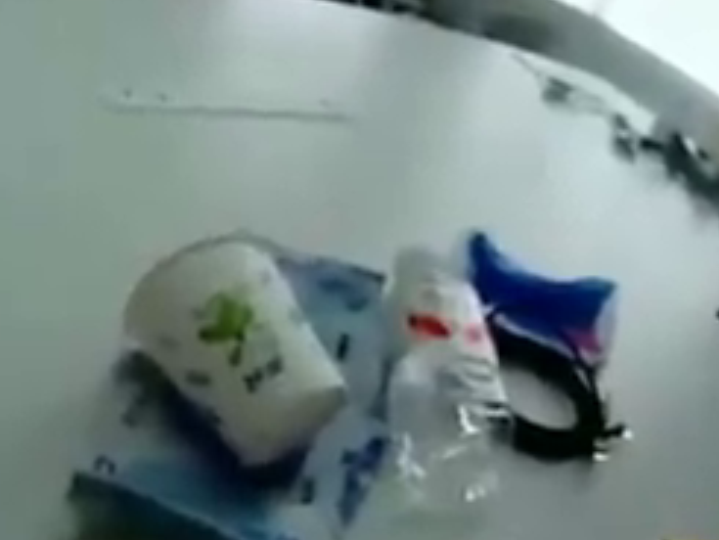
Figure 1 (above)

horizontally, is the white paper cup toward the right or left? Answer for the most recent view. Left
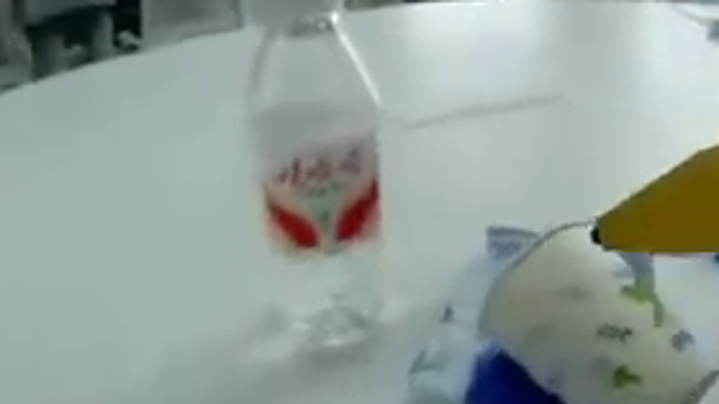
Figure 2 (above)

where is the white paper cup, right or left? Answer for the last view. Right
